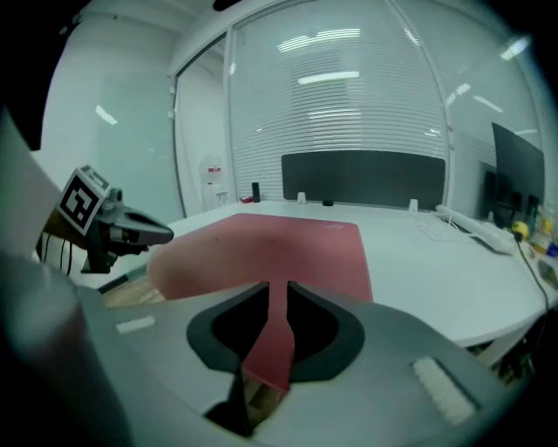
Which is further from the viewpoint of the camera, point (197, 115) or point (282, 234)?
point (197, 115)

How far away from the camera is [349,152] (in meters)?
0.489

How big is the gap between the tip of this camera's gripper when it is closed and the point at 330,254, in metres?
0.145

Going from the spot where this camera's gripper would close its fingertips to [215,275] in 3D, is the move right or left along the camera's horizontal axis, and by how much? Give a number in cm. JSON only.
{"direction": "left", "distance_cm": 8.8}

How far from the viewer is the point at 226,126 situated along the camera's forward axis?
74.2cm

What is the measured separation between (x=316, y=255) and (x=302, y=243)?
0.158 ft

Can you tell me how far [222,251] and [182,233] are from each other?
224mm

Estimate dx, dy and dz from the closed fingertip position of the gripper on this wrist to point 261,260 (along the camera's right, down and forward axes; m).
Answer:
(-0.022, 0.017, 0.108)

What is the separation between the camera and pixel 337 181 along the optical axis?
55.0 centimetres

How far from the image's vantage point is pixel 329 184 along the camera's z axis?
1.878 ft

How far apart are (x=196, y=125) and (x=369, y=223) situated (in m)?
2.301

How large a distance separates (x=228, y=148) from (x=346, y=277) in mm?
929

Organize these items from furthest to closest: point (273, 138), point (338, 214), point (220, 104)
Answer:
point (220, 104), point (273, 138), point (338, 214)

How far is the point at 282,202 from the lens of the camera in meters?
0.719

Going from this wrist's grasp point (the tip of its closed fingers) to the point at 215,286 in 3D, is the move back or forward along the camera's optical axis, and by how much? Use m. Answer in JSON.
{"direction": "forward", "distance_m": 0.052}

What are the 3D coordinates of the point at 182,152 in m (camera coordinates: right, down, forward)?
(-1.293, -0.894, 1.442)

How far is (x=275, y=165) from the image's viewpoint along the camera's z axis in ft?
2.312

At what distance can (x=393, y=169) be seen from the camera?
1.395 feet

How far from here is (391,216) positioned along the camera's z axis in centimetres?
40.3

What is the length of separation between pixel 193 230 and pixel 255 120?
2.254 ft

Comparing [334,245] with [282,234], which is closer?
[334,245]

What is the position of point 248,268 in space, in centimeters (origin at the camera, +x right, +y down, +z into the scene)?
(-4.8, 7.7, 19.6)

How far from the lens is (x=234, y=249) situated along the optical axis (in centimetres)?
25.8

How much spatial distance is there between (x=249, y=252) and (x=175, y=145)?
1.663 metres

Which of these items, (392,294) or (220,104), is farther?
(220,104)

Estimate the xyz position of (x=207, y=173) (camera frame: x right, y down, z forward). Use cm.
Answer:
(-102.1, -65.5, 172.5)

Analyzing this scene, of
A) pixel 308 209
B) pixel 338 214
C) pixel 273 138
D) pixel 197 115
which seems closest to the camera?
pixel 338 214
